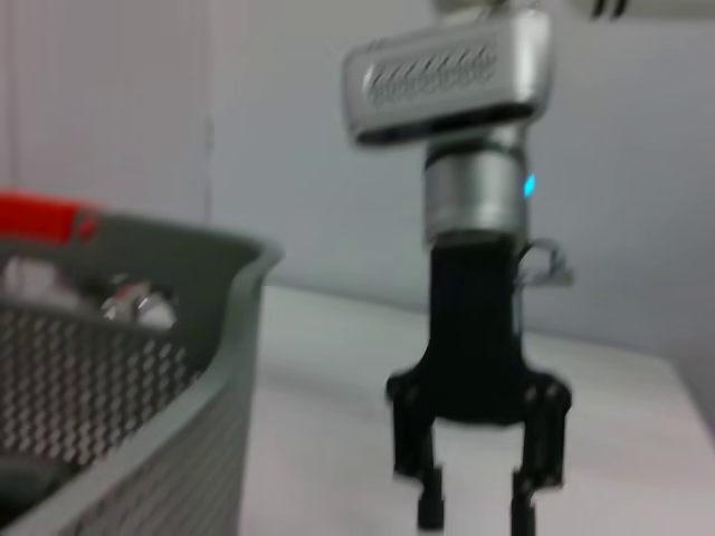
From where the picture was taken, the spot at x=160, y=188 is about 79 cm away.
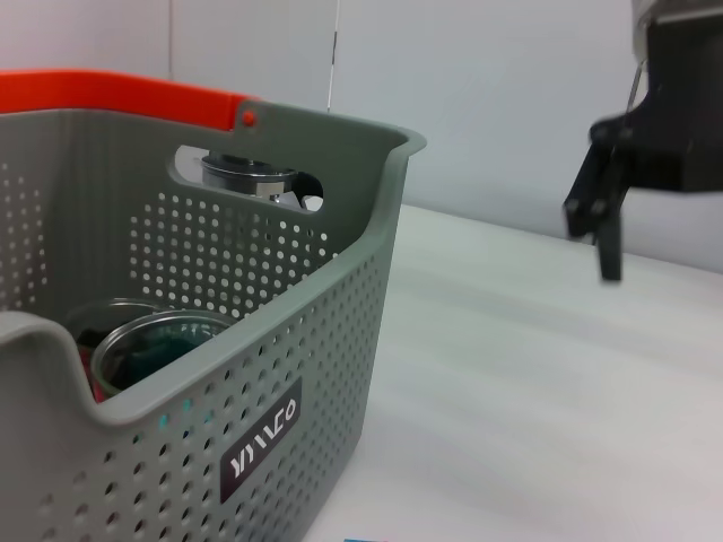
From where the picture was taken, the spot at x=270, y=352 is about 24 cm away.
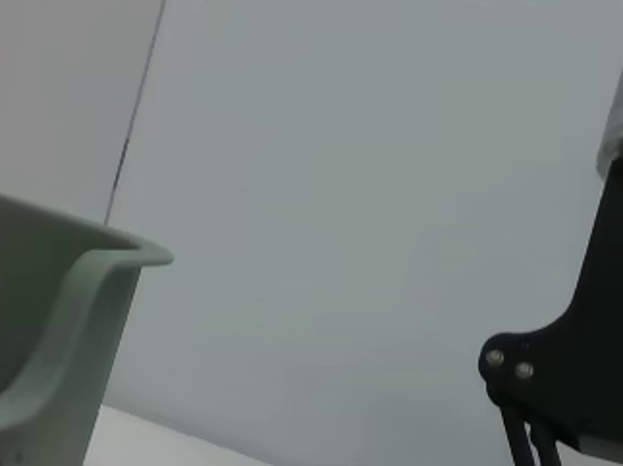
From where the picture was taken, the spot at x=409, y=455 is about 86 cm away.
